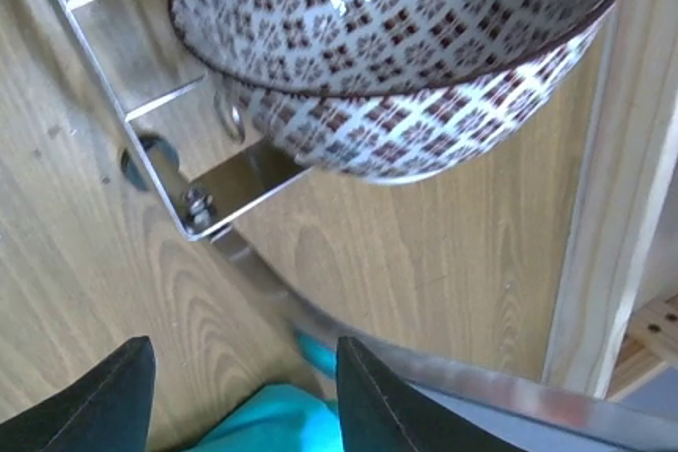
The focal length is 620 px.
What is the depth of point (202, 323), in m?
0.33
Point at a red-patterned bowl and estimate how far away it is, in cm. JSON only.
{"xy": [490, 2], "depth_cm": 18.9}
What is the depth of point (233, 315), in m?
0.34
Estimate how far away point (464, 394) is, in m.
0.14
